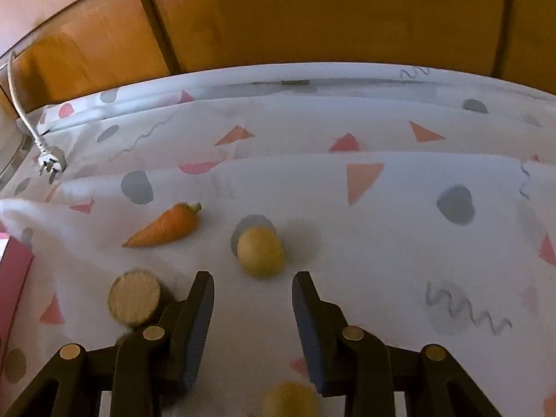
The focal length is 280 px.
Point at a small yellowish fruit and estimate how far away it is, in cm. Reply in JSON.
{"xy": [259, 246], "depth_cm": 15.0}
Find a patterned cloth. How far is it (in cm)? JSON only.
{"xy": [457, 208], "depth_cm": 14.9}
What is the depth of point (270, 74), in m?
0.262
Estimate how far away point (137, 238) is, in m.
0.181
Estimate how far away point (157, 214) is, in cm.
19.5
